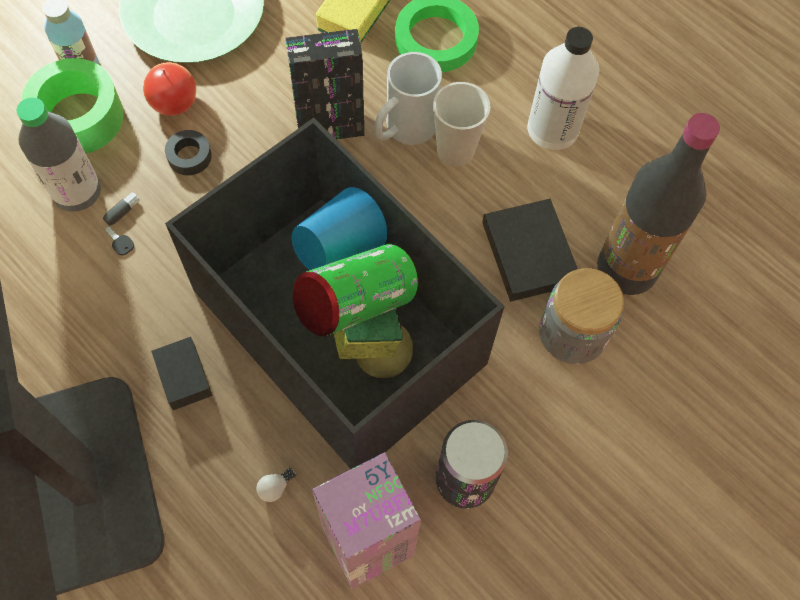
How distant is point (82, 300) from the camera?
1.145 meters

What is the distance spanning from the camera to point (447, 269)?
1013 millimetres

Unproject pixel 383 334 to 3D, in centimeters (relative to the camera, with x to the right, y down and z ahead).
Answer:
(-1.7, 3.6, 100.9)

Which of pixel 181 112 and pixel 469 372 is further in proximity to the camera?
pixel 181 112

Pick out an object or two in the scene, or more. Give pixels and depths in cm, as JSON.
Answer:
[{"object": "cup", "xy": [340, 229], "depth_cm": 101.4}, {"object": "can", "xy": [354, 289], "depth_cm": 93.4}]

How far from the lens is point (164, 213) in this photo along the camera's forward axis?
1194mm

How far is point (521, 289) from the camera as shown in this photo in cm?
113.7

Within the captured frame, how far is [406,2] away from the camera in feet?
4.386

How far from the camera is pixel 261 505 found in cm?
105.0

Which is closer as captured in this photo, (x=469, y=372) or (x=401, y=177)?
(x=469, y=372)

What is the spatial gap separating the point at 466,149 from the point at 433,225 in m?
0.102

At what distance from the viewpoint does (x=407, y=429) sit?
3.511 feet

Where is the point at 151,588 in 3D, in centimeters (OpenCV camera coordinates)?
(-26.2, 30.4, 101.2)

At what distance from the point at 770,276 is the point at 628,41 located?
381mm

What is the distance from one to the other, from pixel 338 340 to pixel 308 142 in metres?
0.228

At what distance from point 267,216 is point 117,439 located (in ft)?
1.002

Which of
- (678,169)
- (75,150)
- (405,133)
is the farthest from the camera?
(405,133)

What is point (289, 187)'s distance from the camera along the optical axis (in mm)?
1121
